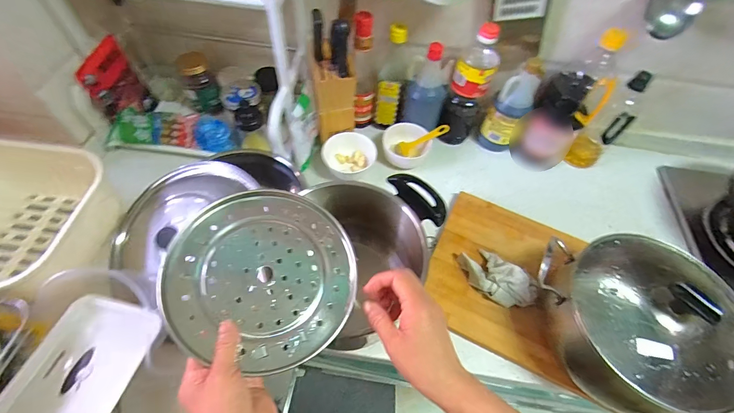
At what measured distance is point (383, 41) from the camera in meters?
0.70

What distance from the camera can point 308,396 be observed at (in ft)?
3.65

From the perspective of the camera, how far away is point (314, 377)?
1136 millimetres

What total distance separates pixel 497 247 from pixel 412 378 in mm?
422

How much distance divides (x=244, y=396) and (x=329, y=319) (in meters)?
0.10

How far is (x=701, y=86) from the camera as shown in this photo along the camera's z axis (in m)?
0.71

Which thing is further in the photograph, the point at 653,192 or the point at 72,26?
the point at 653,192

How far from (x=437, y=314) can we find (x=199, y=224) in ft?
0.87

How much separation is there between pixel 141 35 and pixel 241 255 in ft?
2.09

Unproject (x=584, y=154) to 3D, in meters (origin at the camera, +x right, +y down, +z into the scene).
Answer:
(0.474, -0.113, 0.743)

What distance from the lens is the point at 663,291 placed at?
0.45 m

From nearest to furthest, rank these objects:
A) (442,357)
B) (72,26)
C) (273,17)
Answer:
(442,357) → (273,17) → (72,26)

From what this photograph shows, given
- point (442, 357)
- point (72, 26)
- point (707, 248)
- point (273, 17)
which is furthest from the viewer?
point (707, 248)

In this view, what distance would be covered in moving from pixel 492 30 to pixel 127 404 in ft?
2.59

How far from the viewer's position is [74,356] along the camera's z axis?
0.48 m

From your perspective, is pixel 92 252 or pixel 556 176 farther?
pixel 556 176

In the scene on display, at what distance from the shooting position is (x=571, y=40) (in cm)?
62.8

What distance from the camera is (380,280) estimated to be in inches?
14.22

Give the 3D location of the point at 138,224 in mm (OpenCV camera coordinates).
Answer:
(-409, 33, 610)

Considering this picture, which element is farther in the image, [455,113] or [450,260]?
[455,113]

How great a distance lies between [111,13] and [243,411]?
76.4 cm

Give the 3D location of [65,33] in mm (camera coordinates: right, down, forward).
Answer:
(-536, -307, 606)

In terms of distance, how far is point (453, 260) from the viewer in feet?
2.07
